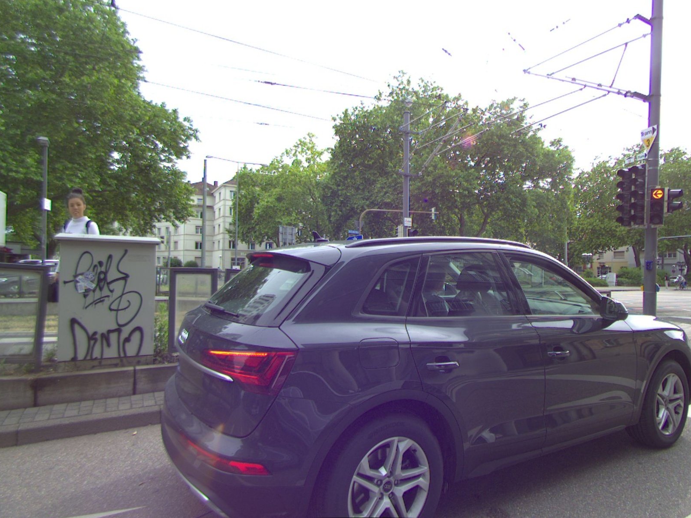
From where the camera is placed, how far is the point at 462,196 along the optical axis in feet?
115

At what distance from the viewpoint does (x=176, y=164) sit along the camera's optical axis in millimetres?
32842

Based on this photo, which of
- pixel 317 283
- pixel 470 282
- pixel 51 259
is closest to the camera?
pixel 317 283

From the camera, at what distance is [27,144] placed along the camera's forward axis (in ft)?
78.4

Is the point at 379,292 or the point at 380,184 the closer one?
the point at 379,292

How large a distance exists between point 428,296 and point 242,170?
6532 centimetres

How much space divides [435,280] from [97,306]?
321 cm

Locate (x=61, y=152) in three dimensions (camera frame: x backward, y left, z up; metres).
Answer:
(-25.69, 16.49, 5.98)

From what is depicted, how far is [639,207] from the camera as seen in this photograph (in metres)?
9.32

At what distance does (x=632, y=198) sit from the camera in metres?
9.54

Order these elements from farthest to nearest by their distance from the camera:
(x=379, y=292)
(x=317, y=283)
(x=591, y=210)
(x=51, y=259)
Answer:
(x=591, y=210), (x=51, y=259), (x=379, y=292), (x=317, y=283)

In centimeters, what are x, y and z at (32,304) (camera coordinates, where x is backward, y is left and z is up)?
(-399, 282, -39)

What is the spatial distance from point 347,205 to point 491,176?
63.6 feet

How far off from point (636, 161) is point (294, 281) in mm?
10399

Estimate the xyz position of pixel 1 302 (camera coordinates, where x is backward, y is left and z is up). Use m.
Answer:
(-10.82, 8.38, -1.02)

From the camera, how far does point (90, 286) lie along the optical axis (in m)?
4.18

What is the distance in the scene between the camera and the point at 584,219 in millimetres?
72032

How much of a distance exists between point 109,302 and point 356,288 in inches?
122

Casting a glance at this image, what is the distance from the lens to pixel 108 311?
13.9 feet

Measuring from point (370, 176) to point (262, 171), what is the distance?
24.8 m

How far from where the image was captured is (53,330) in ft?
13.2

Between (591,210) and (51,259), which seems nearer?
(51,259)

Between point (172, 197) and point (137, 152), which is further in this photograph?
point (172, 197)
